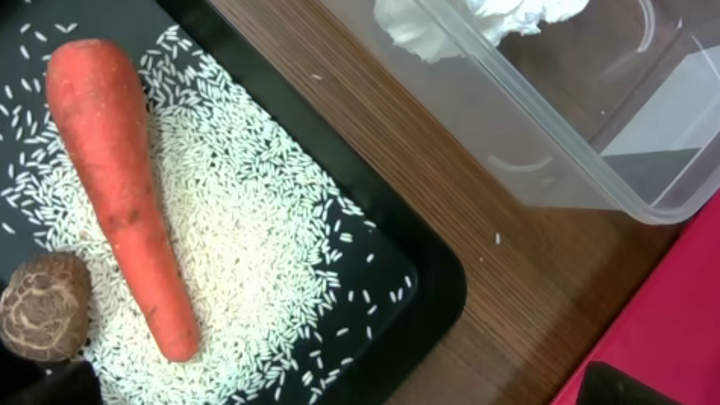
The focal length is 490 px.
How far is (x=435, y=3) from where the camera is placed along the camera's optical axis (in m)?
0.177

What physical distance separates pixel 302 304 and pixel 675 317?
0.226 metres

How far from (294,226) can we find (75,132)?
0.109 m

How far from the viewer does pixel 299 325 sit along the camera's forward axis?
0.826ft

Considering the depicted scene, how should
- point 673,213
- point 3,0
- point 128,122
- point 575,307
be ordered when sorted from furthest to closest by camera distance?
point 575,307
point 3,0
point 128,122
point 673,213

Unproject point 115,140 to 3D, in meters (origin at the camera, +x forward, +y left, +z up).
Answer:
(0.208, 0.105, 0.027)

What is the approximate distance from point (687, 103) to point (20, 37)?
325 mm

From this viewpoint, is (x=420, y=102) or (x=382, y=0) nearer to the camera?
(x=382, y=0)

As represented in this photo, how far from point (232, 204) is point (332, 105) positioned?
0.245 ft

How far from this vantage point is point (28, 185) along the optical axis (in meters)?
0.228

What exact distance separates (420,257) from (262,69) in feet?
0.399

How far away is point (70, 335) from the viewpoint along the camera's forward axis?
210 mm

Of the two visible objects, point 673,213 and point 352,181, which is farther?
point 352,181

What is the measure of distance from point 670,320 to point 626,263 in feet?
0.147

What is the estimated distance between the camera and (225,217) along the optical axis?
247 millimetres

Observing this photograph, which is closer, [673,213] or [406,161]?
[673,213]

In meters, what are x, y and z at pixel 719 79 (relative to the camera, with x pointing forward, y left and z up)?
(0.237, -0.169, 0.058)

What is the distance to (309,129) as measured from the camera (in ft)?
0.789

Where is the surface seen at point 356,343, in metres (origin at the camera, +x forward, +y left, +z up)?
(0.258, 0.002, -0.075)

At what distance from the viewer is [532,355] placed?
0.282 metres

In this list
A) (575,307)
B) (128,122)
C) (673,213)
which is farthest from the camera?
(575,307)

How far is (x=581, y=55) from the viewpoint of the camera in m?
0.296

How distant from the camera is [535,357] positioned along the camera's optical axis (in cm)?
28.2
